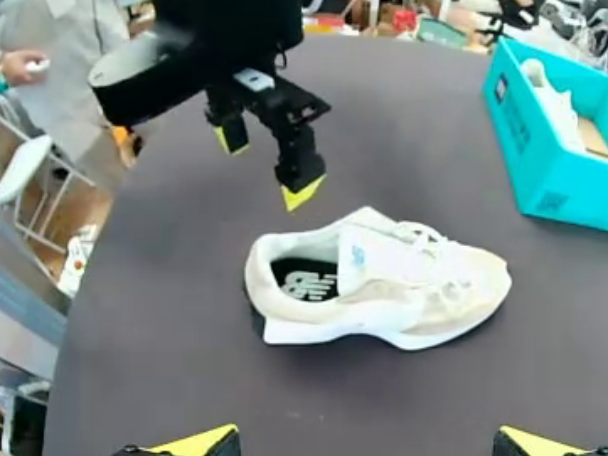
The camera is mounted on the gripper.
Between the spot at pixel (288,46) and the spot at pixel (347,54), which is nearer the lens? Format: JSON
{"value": "spot at pixel (288,46)"}

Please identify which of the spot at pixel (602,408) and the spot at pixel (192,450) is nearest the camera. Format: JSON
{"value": "spot at pixel (192,450)"}

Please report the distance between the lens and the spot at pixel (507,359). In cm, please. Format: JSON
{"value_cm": 33.7}

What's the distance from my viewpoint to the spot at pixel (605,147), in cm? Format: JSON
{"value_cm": 55.6}

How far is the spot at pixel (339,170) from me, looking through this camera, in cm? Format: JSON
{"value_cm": 52.6}

